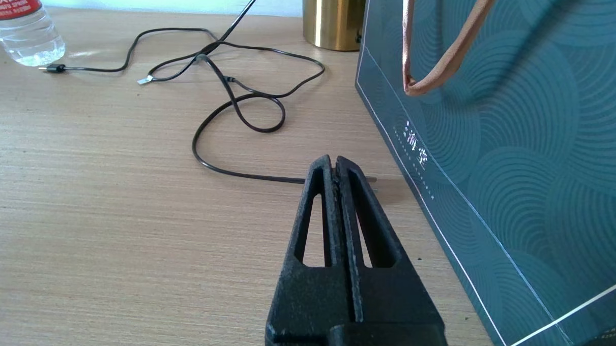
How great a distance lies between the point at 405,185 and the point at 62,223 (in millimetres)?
311

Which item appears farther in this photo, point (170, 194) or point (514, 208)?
point (170, 194)

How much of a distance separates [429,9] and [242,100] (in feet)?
0.823

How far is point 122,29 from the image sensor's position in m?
0.559

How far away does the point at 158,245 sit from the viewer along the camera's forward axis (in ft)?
0.866

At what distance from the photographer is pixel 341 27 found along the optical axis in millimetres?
486

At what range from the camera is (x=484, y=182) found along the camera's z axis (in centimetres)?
20.7

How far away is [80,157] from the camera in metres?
0.335

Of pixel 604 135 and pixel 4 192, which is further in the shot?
pixel 4 192

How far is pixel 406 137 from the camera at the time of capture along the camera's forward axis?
30.9 centimetres

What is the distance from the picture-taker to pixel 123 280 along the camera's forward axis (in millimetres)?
243

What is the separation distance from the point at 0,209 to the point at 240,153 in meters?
0.218

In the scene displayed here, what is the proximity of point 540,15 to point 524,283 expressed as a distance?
0.140m

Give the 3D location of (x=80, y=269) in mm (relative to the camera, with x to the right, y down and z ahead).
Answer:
(-176, 74, 249)

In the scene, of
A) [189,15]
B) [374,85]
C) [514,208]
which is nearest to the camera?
[514,208]

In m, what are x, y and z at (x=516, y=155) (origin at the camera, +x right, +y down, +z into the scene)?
(0.112, -0.009, 0.176)

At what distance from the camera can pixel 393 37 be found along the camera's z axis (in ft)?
0.974

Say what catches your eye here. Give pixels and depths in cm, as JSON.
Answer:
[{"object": "dark gift bag", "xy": [513, 147], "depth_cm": 17.7}, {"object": "table", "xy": [106, 208], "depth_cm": 29.1}]
